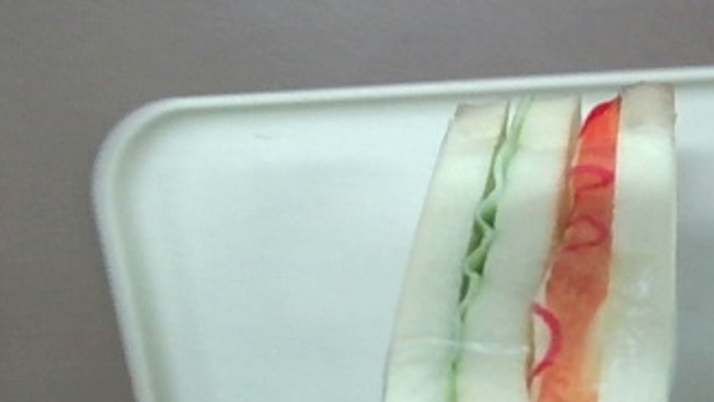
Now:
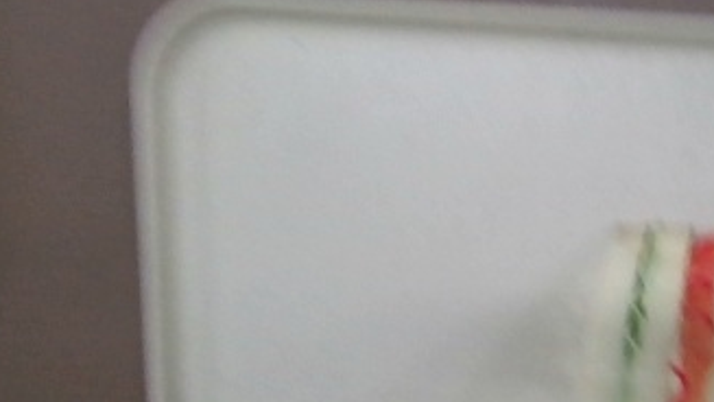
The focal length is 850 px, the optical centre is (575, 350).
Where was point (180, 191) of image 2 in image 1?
[155, 298]
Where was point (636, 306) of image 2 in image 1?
moved
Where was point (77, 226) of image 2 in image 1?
[51, 347]
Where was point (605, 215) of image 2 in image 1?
hidden
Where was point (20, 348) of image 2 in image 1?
out of view
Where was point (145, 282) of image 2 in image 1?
[133, 394]
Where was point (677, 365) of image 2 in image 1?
moved
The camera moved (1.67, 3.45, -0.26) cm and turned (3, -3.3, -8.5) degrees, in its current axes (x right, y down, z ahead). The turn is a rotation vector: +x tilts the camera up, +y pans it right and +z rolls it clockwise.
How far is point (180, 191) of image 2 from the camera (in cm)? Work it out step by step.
In image 1: (155, 298)
Lens distortion: small
Without the rotation = (155, 298) rotated by (-3, 3.3, 8.5) degrees = (224, 287)
Shift in y = 287 − 191 = 96 px
Pixels from centre = 287 − 350 = -63 px
Depth = (focal length × move down − pixels from centre × move ahead) ÷ shift = (850 × 3.45 − (-63) × (-0.26)) ÷ 96 = (2932.5 − 16.38) ÷ 96 = 2916.12 ÷ 96 = 30.4 cm
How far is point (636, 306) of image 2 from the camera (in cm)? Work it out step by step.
In image 1: it moved, so can't triangulate
Estimated depth ≈ 25.9 cm
